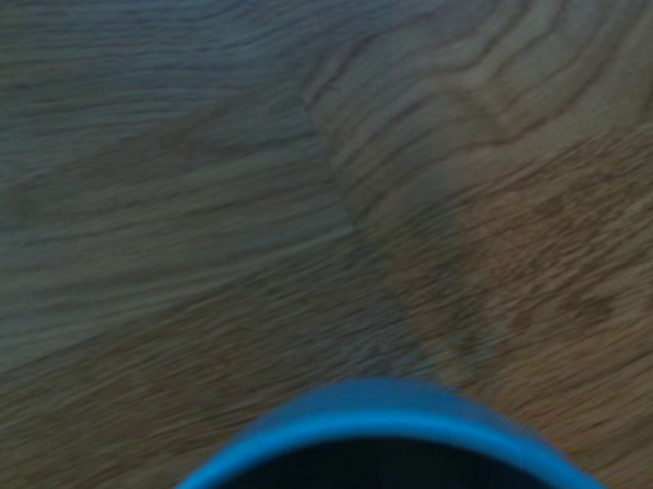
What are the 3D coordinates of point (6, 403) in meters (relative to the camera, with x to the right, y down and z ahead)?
(-0.095, 0.045, 0.179)

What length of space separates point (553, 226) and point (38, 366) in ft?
0.498

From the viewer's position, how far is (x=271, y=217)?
0.574 ft

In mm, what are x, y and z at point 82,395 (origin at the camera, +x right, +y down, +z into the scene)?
(-73, 43, 178)

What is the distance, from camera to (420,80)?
17.2cm

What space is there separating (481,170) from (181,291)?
0.301ft

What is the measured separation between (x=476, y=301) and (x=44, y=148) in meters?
0.132

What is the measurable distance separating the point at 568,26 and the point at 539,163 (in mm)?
38

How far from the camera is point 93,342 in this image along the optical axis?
0.583 ft

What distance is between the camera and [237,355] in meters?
0.175

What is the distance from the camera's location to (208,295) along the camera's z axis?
176 mm

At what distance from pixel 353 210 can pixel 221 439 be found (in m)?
0.075

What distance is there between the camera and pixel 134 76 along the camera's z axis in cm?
17.8

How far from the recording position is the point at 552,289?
6.66 inches

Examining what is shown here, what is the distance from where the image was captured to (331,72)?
0.174 m

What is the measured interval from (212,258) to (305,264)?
27 millimetres

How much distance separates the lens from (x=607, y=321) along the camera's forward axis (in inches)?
6.62

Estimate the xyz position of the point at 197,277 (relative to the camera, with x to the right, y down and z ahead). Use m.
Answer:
(-0.040, 0.009, 0.176)
